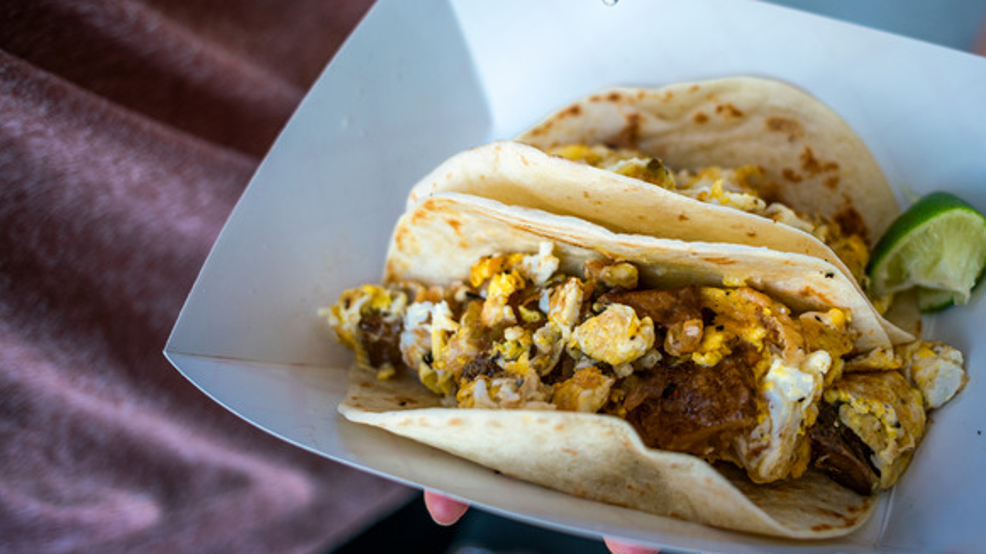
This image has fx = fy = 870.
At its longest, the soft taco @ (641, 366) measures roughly 145 millimeters.
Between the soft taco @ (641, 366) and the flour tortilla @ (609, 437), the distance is 29 millimeters.
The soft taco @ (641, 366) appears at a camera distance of 211 millimeters.
